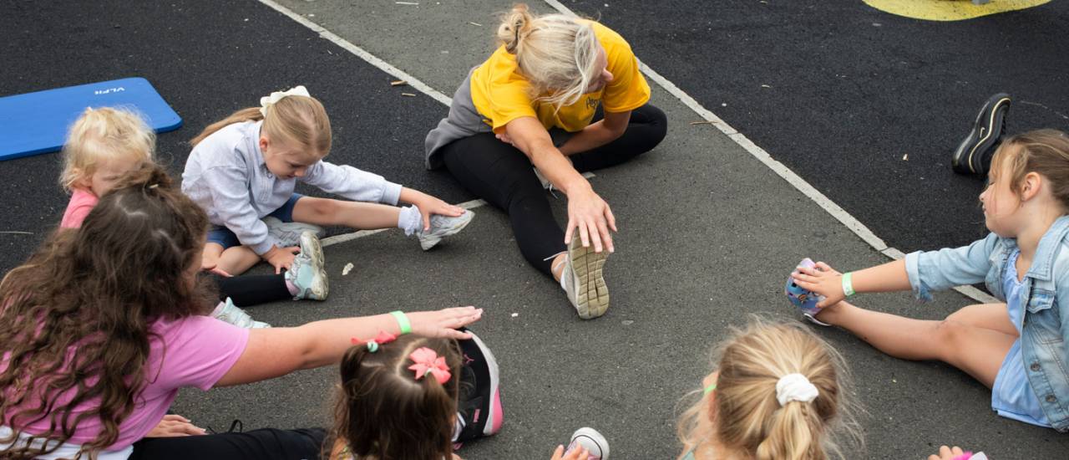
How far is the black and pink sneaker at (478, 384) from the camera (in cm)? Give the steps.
Edge pixels: (473, 333), (467, 443)
Actual span parallel to the image plane ~ 31.1 cm
Span in pixels = sqrt((473 - 467)**2 + (443 - 333)**2) = 110 px
Focal length ~ 900 px
Depth = focal length * actual span / span in pixels = 900 * 31.1 / 110 = 254.5 cm
